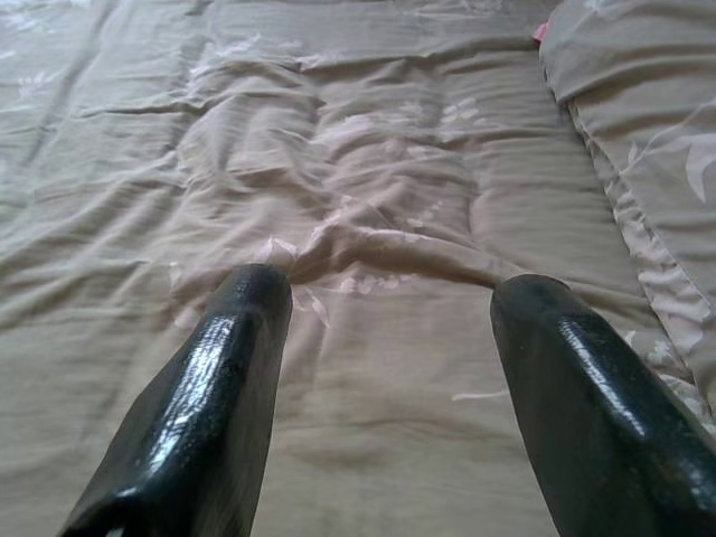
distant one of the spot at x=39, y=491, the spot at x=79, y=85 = spot at x=79, y=85
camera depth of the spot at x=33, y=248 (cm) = 30
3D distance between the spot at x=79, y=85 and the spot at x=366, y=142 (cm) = 29
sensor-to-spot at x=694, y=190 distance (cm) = 25
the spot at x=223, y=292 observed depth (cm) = 8
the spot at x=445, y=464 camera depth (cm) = 21
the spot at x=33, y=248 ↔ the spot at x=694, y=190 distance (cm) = 41
